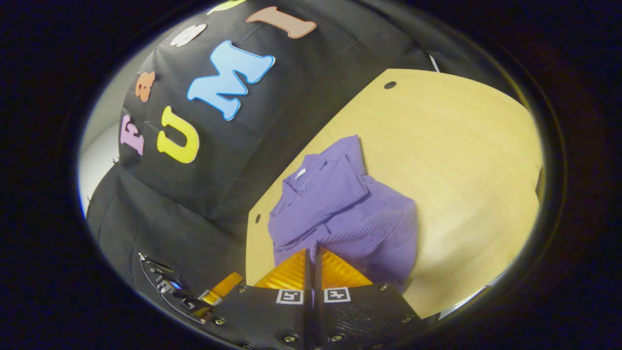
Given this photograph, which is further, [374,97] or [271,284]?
[374,97]

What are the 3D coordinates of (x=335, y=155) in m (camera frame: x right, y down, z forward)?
(0.070, -0.077, 0.450)

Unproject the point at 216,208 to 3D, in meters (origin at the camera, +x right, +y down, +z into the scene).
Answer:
(-0.634, 0.223, 0.898)

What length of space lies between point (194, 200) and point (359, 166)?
1032 mm

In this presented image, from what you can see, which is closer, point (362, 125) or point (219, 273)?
point (362, 125)

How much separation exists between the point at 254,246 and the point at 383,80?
947 mm

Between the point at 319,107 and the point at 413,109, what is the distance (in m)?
0.390

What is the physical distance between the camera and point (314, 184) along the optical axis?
442 millimetres

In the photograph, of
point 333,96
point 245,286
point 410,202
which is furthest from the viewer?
point 333,96

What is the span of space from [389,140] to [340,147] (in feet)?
0.473

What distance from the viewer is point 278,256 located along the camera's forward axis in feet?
1.262

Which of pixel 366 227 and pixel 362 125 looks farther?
pixel 362 125

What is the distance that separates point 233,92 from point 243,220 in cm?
92.0

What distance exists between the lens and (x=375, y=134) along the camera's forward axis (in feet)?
1.262

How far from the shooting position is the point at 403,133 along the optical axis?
0.313m

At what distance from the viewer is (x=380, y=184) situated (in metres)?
0.279

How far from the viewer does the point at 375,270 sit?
0.161m

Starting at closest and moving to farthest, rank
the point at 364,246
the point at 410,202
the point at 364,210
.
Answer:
1. the point at 364,246
2. the point at 410,202
3. the point at 364,210

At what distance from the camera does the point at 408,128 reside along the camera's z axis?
30.5 centimetres

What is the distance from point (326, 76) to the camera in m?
0.497

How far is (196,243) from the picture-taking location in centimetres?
80.2

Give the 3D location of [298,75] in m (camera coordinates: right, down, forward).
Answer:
(-0.050, -0.455, 0.479)

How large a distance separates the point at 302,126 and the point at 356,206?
48.0 cm
